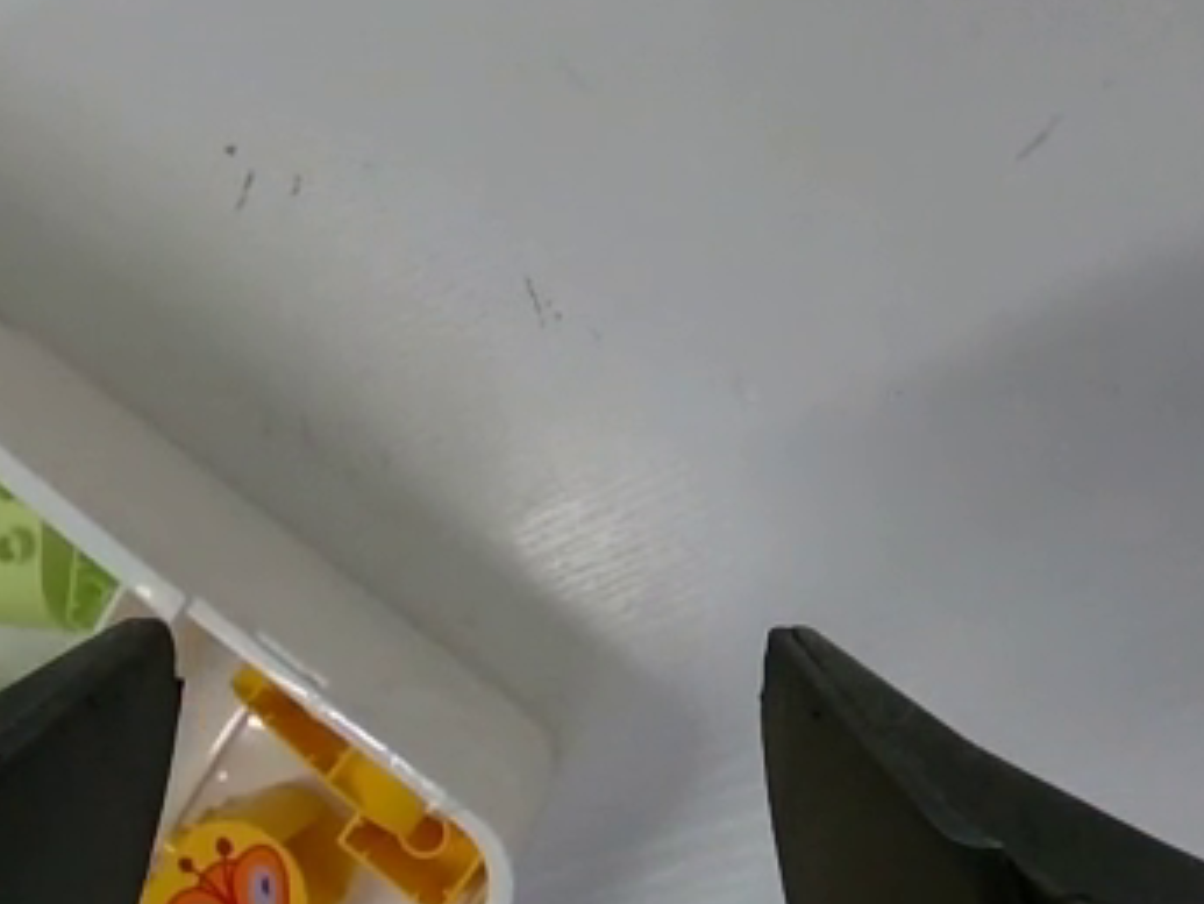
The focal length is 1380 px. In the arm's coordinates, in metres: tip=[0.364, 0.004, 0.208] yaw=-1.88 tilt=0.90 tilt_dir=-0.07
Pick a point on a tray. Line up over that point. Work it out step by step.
Tray: pixel (385, 678)
Where the gripper would land: (731, 552)
Error right in the image ≈ -0.065 m
Error up in the image ≈ -0.025 m
Image right, in the arm's axes = (cos(yaw), sin(yaw)) = (cos(-1.88), sin(-1.88)) = (-0.304, -0.953)
Image up, in the arm's axes = (-sin(yaw), cos(yaw)) = (0.953, -0.304)
Move = error right × image right + error up × image up = -0.065 × (-0.304, -0.953) + (-0.025) × (0.953, -0.304) = (-0.004, 0.070) m
Goal = tip + move = (0.364, 0.004) + (-0.004, 0.070) = (0.360, 0.074) m
Distance to move = √((-0.004)² + 0.070²) = 0.070 m
Lined up already (within 0.02 m)? 0.070 ≥ 0.02, so no
